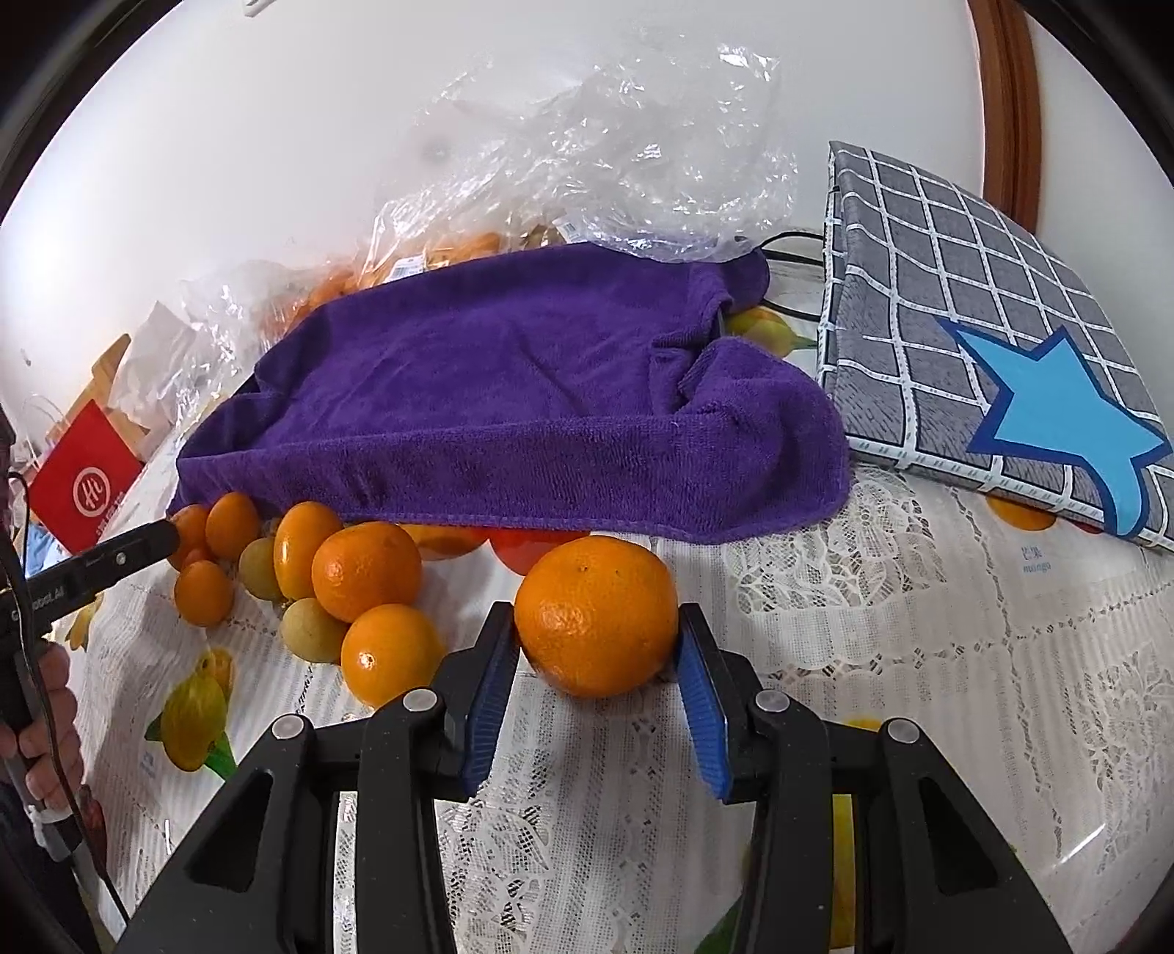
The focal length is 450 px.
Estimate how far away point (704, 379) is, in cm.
15.6
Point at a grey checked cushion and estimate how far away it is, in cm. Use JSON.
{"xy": [923, 263], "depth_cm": 19.8}
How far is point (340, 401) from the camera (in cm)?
25.7
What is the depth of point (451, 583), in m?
0.156
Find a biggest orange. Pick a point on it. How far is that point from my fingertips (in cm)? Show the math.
Where the fingertips would meet: pixel (599, 624), depth ≈ 12.9 cm
Biggest orange: pixel (596, 604), depth ≈ 10.3 cm
Forward = object depth - fingertip depth = 10.3 - 12.9 = -2.6 cm
Right of the fingertips ≈ -0.1 cm
Down from the fingertips ≈ -1.2 cm
Total distance = √(forward² + right² + down²) = √((-2.6)² + (-0.1)² + (-1.2)²) = 2.9 cm
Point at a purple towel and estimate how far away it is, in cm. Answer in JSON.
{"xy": [556, 389], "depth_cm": 20.7}
